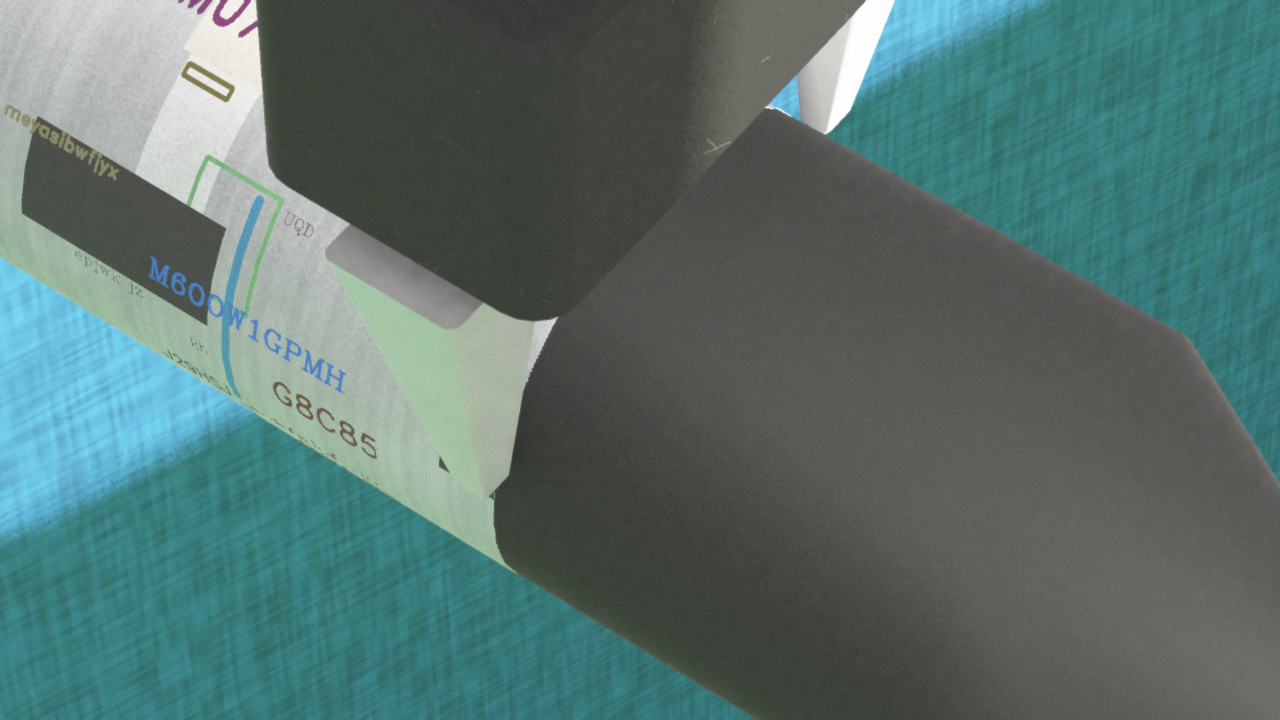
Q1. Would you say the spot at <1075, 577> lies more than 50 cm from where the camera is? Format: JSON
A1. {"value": true}

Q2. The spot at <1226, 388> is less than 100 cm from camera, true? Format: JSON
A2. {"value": false}

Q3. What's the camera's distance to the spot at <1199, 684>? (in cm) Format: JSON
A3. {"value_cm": 71.8}

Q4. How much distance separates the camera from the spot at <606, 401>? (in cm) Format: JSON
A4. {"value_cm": 73.7}

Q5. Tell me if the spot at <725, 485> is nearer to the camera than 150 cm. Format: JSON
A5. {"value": true}

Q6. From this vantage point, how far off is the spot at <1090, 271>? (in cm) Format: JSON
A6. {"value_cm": 159.1}

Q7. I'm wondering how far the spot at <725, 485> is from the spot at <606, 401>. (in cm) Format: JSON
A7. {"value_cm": 2.4}

